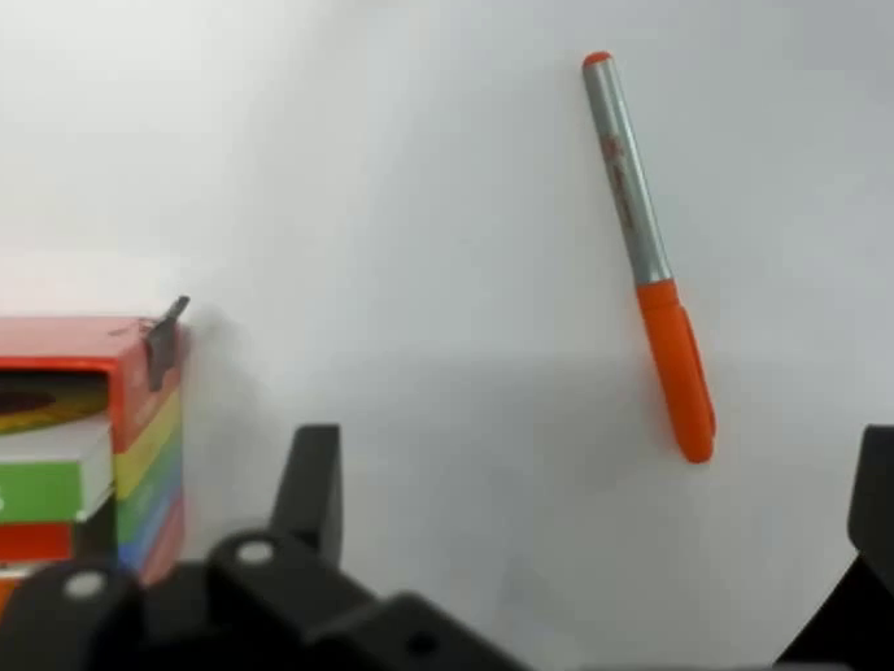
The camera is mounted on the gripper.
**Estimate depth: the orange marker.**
31.6 cm or so.

